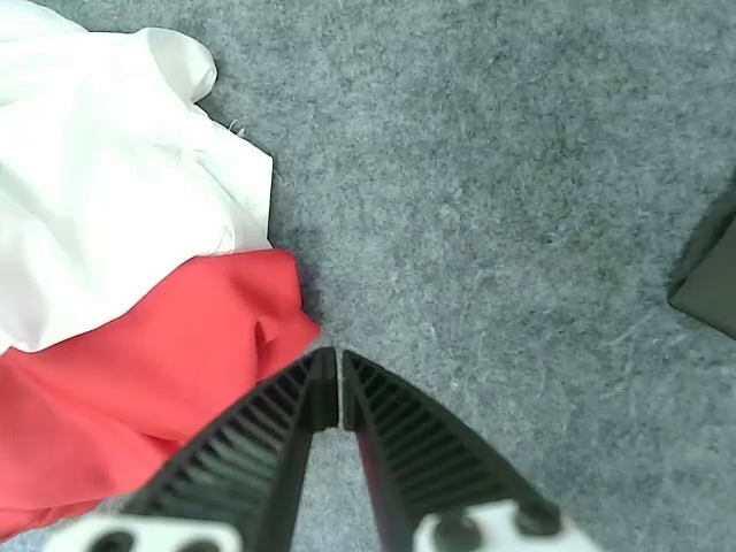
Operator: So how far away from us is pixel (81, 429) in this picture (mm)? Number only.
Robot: 237
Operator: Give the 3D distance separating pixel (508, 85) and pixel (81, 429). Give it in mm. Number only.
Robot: 253
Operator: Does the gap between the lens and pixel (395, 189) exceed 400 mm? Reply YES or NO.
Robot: NO
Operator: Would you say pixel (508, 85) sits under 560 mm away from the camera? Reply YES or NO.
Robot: YES
